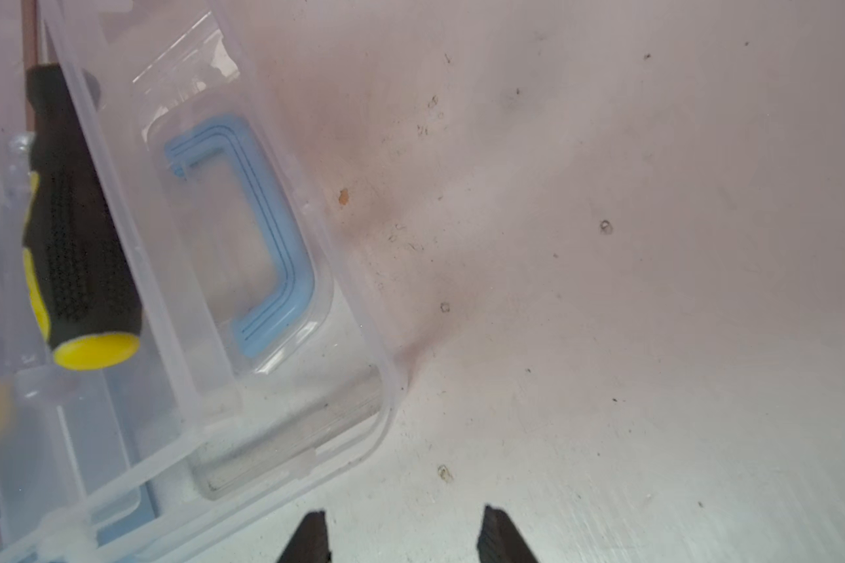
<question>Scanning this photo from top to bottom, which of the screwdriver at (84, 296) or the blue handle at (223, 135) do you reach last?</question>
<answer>the screwdriver</answer>
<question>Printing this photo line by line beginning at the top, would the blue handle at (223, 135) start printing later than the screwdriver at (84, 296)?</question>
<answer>no</answer>
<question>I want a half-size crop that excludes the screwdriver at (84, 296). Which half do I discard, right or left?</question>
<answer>left</answer>
